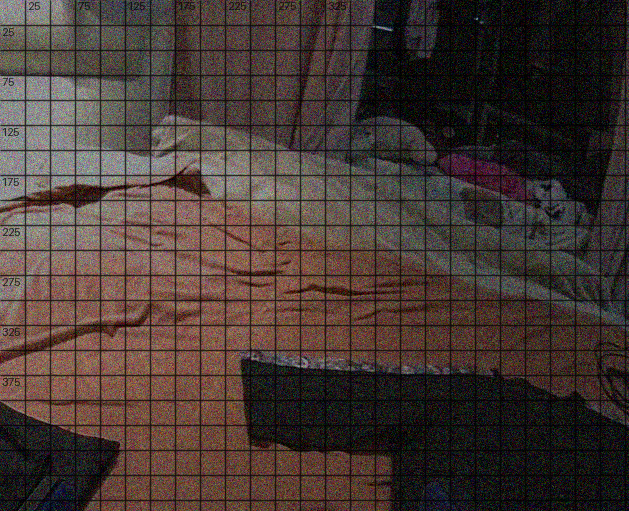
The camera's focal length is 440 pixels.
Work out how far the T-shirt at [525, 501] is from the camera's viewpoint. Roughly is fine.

39 centimetres

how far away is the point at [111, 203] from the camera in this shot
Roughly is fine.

74 centimetres

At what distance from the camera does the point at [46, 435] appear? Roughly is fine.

32 centimetres

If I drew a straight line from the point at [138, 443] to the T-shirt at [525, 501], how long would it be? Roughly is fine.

43 centimetres

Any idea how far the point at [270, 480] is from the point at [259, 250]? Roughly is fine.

58 centimetres

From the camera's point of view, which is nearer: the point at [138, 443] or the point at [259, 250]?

the point at [138, 443]

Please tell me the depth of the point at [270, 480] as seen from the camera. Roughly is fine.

36 centimetres

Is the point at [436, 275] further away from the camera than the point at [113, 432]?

yes

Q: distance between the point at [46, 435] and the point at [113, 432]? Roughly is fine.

7 centimetres

